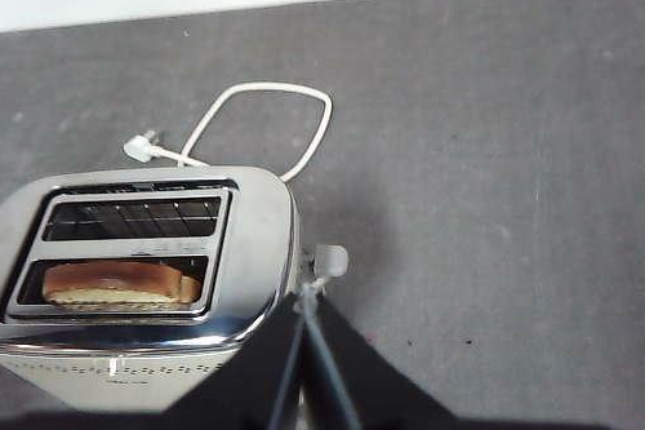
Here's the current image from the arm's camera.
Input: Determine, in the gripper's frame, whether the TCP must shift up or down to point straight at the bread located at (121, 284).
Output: down
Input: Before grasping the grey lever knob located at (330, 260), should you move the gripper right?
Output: yes
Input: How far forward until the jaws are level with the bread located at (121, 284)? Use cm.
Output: ~20.4 cm
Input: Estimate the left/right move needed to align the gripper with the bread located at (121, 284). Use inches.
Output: left by 4.7 in
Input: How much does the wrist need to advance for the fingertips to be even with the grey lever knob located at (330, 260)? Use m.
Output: ~0.279 m
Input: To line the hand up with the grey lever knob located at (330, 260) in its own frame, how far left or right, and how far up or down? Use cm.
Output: right by 1.3 cm, down by 13.8 cm
